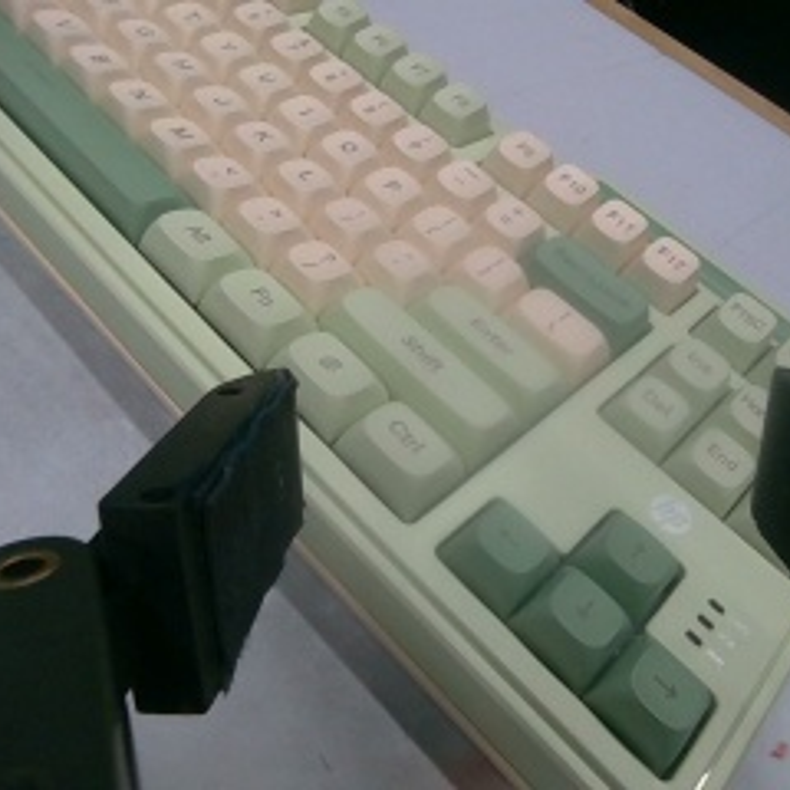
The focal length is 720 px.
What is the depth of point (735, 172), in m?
0.350
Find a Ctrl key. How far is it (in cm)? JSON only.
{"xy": [393, 449], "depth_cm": 14.4}
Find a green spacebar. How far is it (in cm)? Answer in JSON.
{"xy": [70, 126], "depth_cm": 17.7}
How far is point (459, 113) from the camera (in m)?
0.224
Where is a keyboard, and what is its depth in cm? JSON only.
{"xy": [281, 199], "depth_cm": 18.7}
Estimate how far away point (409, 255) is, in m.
0.181
